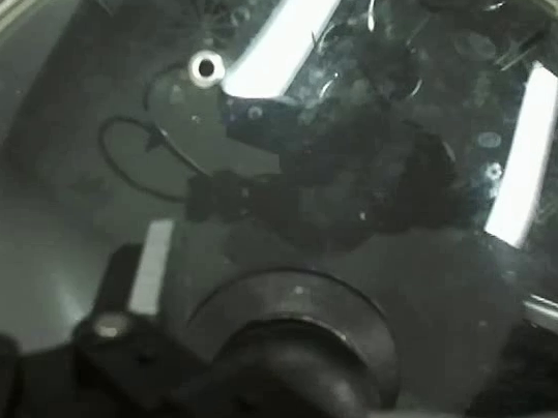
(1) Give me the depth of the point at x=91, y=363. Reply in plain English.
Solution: I'd estimate 10.9 cm.
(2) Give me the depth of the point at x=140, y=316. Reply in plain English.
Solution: I'd estimate 11.9 cm.
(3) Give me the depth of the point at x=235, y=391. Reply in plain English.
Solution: I'd estimate 9.5 cm.
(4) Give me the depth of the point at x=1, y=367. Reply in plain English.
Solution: I'd estimate 10.3 cm.
